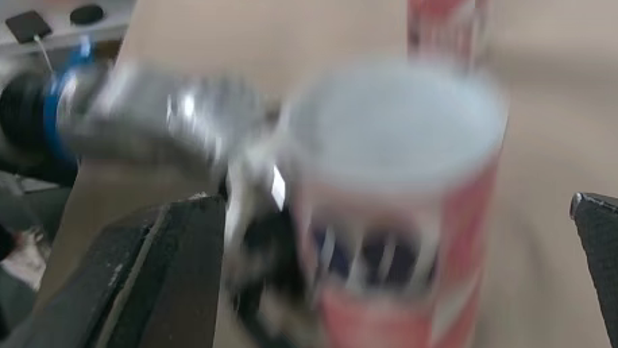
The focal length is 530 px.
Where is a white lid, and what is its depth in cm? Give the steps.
Position in the image: (404, 124)
Opposite edges: (282, 125), (505, 125)
Apparent size = 505 − 282 = 223 px
Real size ≈ 6.9 cm
Distance = focal length × real size ÷ apparent size = 530 × 6.9 ÷ 223 = 16.4 cm
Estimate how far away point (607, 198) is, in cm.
9.6
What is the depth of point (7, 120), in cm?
32.3
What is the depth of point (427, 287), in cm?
17.2
